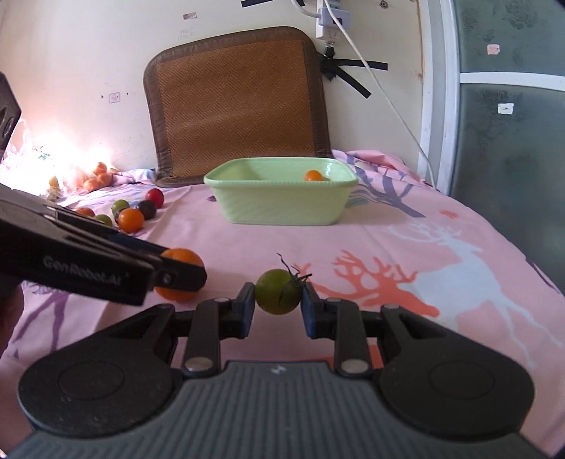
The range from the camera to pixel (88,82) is 46.1 cm.
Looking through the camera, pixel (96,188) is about 49.6 cm away.
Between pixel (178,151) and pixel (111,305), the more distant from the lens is pixel (178,151).
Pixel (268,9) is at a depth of 43.2 cm.
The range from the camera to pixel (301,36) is 45.1 cm.
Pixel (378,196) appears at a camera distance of 38.5 cm.
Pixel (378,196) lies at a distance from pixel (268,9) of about 46.1 cm.
